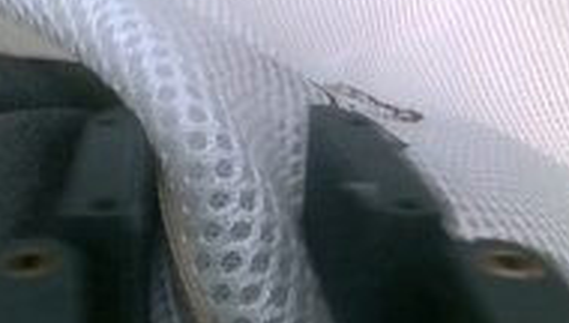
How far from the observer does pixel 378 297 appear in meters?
0.084

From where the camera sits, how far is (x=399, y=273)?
8.3 cm

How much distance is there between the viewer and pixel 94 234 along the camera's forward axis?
0.072 meters

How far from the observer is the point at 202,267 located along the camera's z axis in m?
0.093

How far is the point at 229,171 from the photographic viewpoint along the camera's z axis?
0.094 m

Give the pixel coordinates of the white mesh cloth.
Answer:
(510, 16)

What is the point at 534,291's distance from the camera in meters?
0.070
